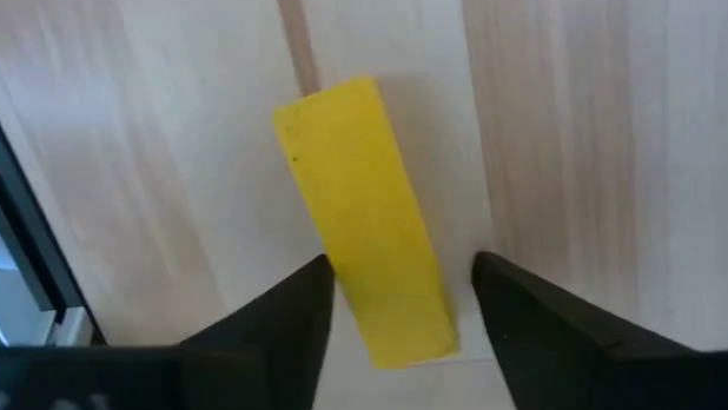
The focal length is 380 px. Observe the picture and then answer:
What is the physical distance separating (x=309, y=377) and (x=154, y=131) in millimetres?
67

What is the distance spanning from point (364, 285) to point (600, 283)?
5.7 cm

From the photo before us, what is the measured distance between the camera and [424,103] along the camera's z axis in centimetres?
8.0

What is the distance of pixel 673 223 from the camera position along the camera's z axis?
0.08 meters

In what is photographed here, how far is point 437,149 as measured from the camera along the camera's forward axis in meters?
0.08

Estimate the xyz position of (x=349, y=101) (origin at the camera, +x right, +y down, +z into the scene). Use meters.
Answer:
(-0.003, -0.021, 0.077)

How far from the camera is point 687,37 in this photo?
2.78 inches

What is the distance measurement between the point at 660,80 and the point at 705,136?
0.02 metres

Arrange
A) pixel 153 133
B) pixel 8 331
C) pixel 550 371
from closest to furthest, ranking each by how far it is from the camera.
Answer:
1. pixel 550 371
2. pixel 153 133
3. pixel 8 331

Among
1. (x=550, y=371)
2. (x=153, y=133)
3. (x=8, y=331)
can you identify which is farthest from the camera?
(x=8, y=331)

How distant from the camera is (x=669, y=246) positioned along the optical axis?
85 millimetres

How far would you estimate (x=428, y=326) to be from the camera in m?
0.09

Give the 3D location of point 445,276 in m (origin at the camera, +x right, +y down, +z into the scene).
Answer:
(0.020, 0.018, 0.094)

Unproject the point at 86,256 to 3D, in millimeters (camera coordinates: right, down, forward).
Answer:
(-78, 14, 108)

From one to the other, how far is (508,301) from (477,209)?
0.02 m

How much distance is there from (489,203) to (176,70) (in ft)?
0.25

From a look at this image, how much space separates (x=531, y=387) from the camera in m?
0.08

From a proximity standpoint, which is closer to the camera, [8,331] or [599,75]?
[599,75]

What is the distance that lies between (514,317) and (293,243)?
0.179ft

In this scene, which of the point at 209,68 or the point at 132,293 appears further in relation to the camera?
the point at 132,293

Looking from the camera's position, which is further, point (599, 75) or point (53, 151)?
point (53, 151)

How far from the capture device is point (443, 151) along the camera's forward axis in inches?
3.26

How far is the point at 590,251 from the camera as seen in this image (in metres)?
0.09
